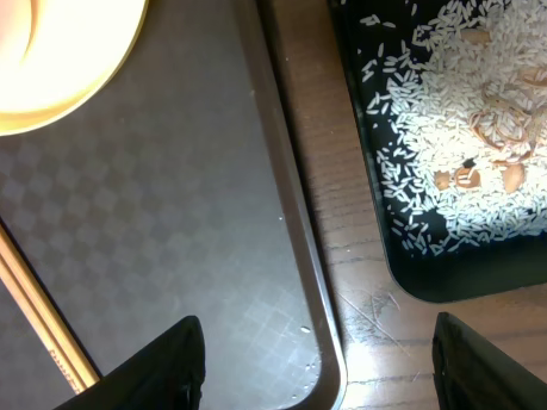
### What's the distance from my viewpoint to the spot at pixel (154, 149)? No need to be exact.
23 cm, roughly.

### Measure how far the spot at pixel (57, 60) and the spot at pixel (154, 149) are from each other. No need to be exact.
Roughly 7 cm in a straight line.

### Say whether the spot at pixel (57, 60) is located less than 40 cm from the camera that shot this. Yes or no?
Yes.

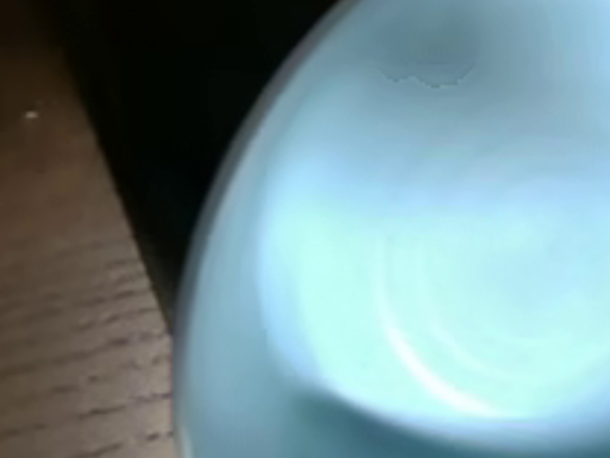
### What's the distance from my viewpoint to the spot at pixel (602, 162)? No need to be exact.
15 cm, roughly.

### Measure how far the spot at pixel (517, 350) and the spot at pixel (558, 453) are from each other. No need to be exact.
Roughly 2 cm in a straight line.

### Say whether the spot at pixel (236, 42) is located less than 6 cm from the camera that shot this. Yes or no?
No.

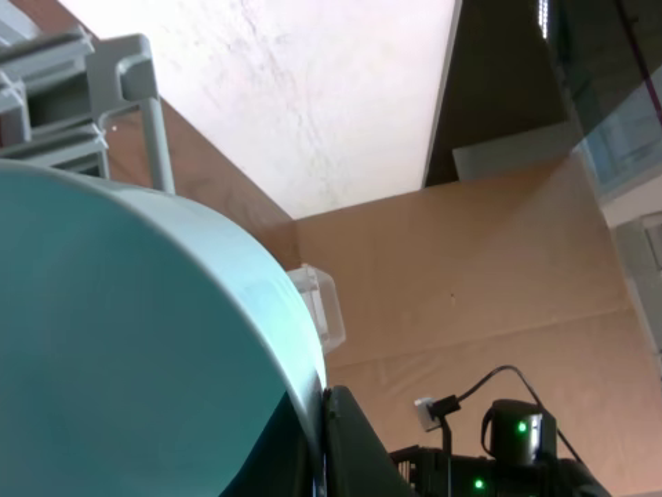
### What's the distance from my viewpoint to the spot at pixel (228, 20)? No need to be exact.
44 cm, roughly.

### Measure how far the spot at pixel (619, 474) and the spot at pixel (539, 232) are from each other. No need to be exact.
Roughly 56 cm in a straight line.

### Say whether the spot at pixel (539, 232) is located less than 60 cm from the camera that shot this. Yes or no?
No.

